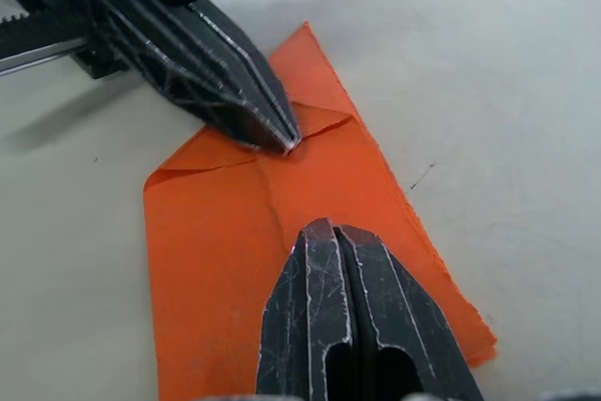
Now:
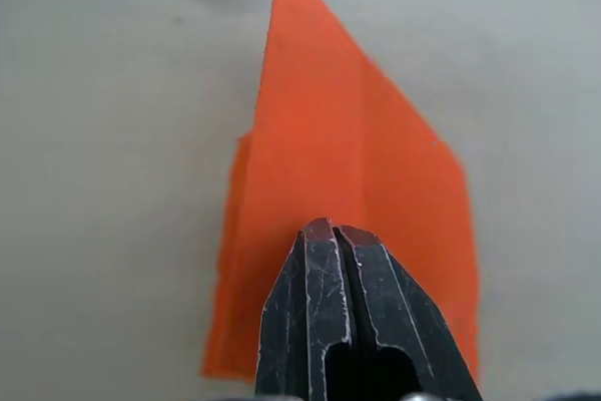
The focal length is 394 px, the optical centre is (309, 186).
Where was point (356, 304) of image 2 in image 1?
on the gripper
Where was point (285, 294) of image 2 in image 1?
on the gripper
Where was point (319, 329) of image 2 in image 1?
on the gripper
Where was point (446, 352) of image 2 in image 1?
on the gripper
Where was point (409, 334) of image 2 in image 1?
on the gripper
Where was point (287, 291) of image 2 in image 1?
on the gripper
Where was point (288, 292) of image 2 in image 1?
on the gripper
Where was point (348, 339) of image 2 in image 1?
on the gripper
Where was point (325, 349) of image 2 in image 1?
on the gripper
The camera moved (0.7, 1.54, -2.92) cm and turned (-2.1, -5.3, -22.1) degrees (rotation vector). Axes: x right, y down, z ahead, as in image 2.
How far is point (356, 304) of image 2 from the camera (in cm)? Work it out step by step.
Match in image 1: it moves with the camera, so can't triangulate
Depth ≈ 6.5 cm
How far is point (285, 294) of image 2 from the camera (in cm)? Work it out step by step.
Match in image 1: it moves with the camera, so can't triangulate
Depth ≈ 6.8 cm
